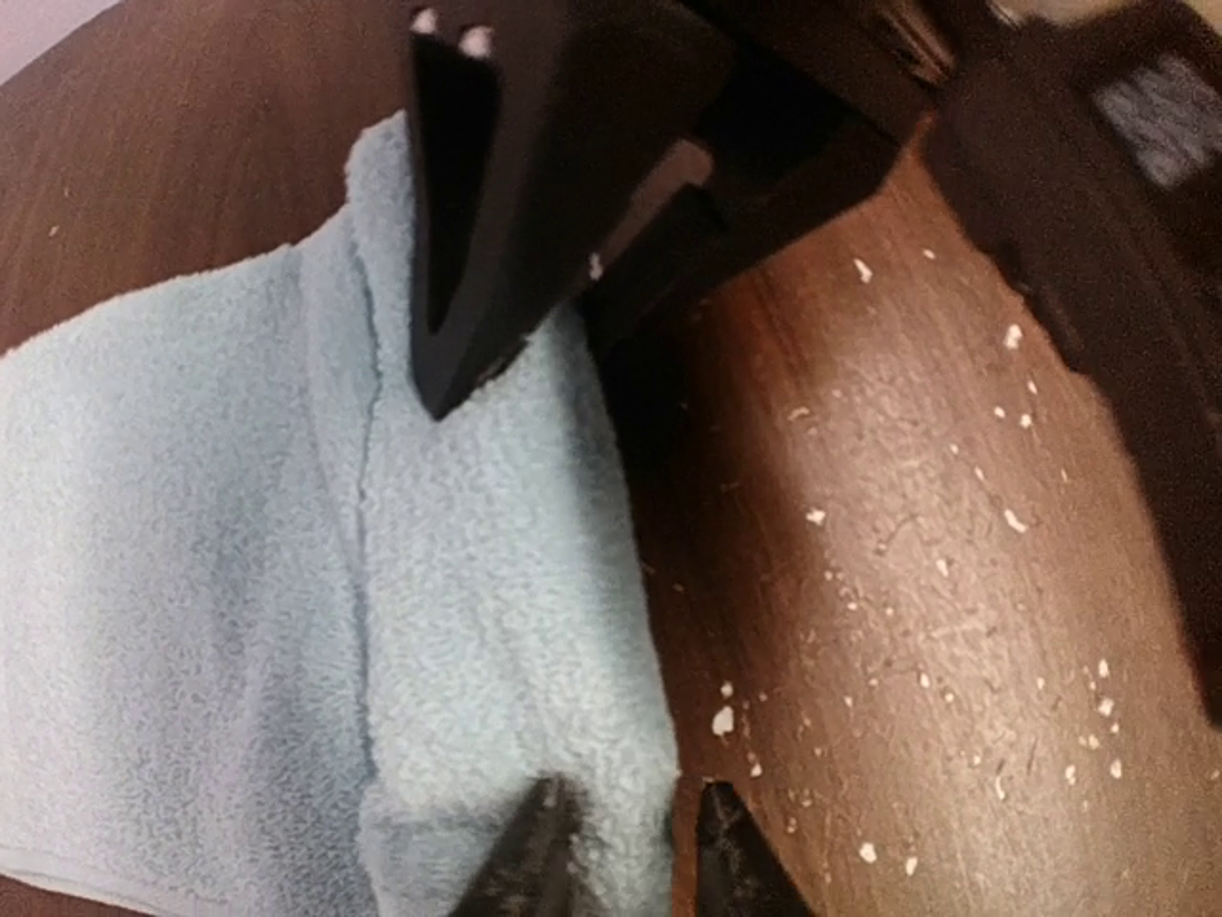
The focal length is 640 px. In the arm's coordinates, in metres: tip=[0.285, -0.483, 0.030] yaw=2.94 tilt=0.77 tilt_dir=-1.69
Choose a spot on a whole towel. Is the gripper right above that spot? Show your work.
Whole towel: pixel (312, 619)
Spot straight below the gripper: (633, 811)
Offset right in the image ≈ -0.060 m
Offset up in the image ≈ 0.030 m
Image right, in the arm's axes = (cos(yaw), sin(yaw)) = (cos(2.94), sin(2.94)) = (-0.980, 0.200)
Image up, in the arm's axes = (-sin(yaw), cos(yaw)) = (-0.200, -0.980)
Move = offset right · image right + offset up · image up = -0.060 · (-0.980, 0.200) + 0.030 · (-0.200, -0.980) = (0.053, -0.041) m
New position = tip + move = (0.285, -0.483) + (0.053, -0.041) = (0.338, -0.524) m
Length of the move = √(0.053² + (-0.041)²) = 0.067 m
Lined up (within 0.02 m)? 0.067 ≥ 0.02, so no
